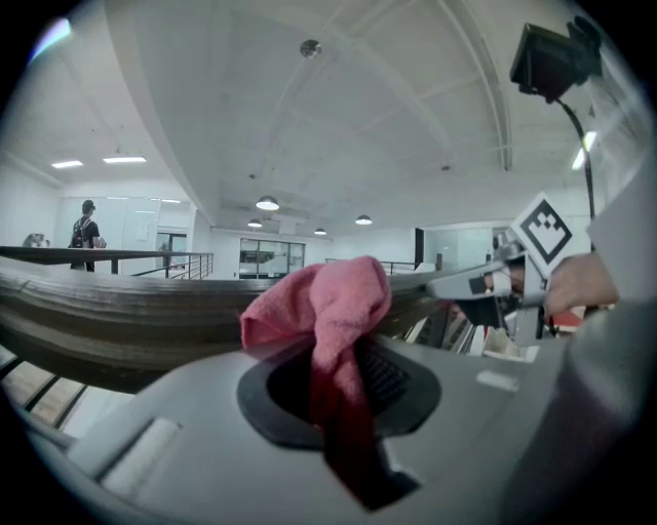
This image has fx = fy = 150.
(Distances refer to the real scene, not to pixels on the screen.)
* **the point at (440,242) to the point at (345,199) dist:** 405.1 cm
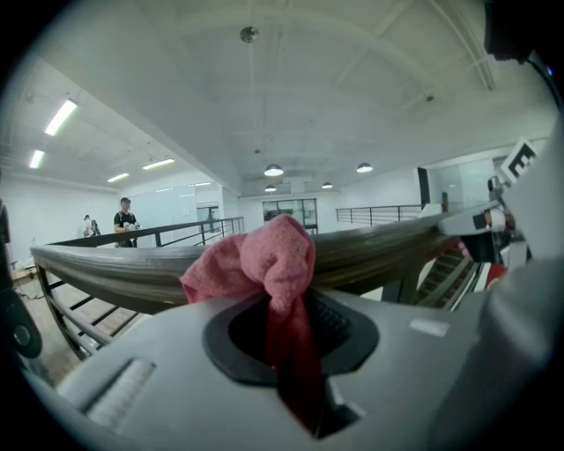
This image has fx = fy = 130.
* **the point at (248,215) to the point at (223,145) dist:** 442.6 cm
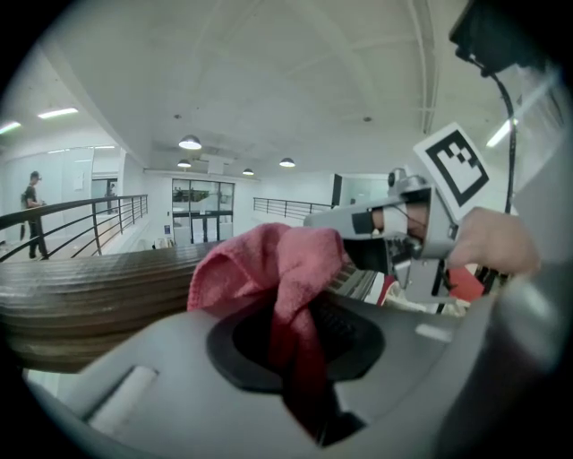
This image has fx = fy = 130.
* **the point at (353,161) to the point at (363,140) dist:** 82.0 cm
